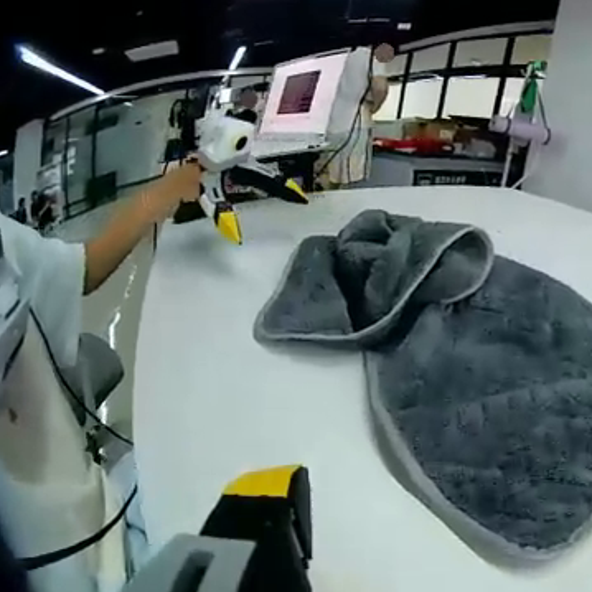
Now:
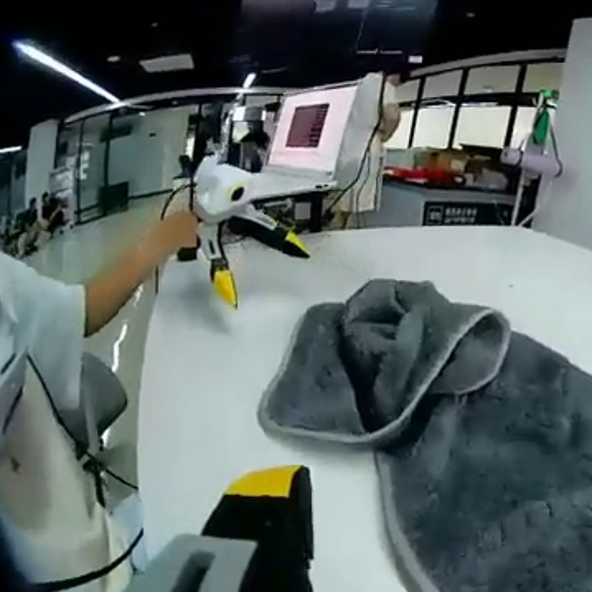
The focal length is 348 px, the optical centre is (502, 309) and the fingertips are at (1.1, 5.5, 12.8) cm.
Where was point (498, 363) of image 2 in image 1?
[483, 277]
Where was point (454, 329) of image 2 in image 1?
[440, 241]
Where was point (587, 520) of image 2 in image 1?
[570, 407]
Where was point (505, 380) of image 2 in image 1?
[489, 291]
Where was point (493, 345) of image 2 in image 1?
[478, 261]
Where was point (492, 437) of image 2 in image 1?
[476, 340]
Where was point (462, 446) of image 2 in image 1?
[448, 346]
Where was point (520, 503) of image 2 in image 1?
[503, 391]
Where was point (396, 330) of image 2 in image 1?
[386, 244]
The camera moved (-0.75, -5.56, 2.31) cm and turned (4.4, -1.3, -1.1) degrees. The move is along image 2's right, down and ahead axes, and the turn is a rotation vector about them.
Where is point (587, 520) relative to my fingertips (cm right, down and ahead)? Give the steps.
Match in image 1: (570, 407)
Lens distortion: too large to triangulate
Depth ≈ 19.8 cm
Right of the camera ≈ 5.7 cm
Down from the camera ≈ 14.2 cm
Offset = (right, down, depth) − fingertips = (5.7, 14.2, 19.8) − (1.1, 5.5, 12.8) = (4.6, 8.7, 7.0) cm
Between the fingers? no
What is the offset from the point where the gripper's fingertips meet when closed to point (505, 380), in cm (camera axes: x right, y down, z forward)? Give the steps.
Match in image 1: (489, 291)
Lens distortion: small
Without the rotation = (489, 291) rotated by (-4.4, 1.3, 1.1) degrees = (497, 318)
Shift in y = 318 − 380 = -62 px
Pixels from centre = 318 − 309 = 9 px
Depth = (focal length × move down − pixels from centre × move ahead) ÷ shift = (348 × (-5.56) − 9 × 2.31) ÷ (-62) = (-1934.88 − 20.79) ÷ (-62) = -1955.67 ÷ (-62) = 31.5 cm
Right of the camera = (x − centre x) × depth ÷ focal length = (505 − 502) × 31.5 ÷ 348 = 0.3 cm
Down from the camera = (y − centre y) × depth ÷ focal length = (380 − 309) × 31.5 ÷ 348 = 6.4 cm
Offset = (right, down, depth) − fingertips = (0.3, 6.4, 31.5) − (1.1, 5.5, 12.8) = (-0.8, 0.9, 18.7) cm
Between the fingers? no
